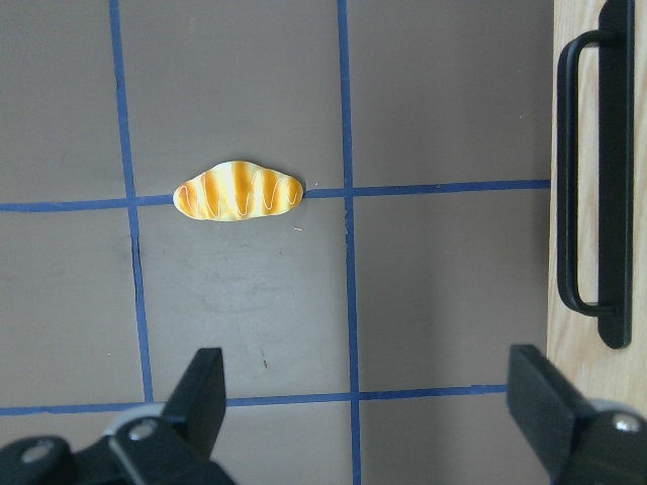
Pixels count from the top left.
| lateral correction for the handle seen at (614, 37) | right |
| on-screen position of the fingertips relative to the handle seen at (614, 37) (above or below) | below |
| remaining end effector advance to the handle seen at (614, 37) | 16.3 centimeters |
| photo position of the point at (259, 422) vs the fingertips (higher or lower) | lower |
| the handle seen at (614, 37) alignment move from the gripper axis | right: 15.7 centimeters; up: 13.3 centimeters |
